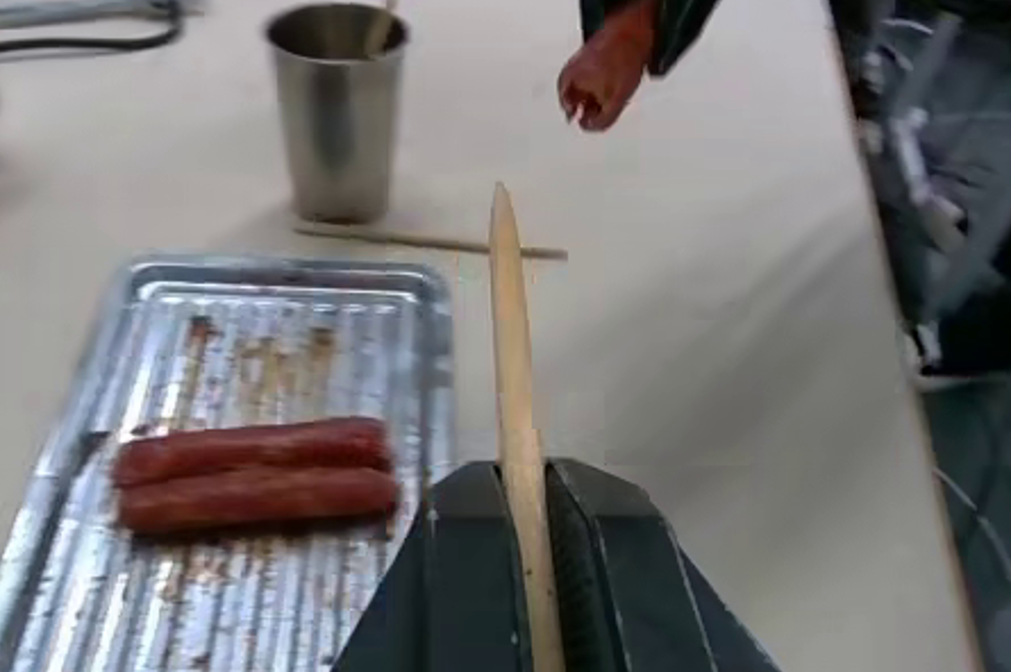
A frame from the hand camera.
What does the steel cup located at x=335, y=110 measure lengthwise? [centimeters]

9.8

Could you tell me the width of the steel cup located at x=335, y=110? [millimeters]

52

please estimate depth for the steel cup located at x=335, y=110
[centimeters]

37.0

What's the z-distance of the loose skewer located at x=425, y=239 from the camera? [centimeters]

41.3

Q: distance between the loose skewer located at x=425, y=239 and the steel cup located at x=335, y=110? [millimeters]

72

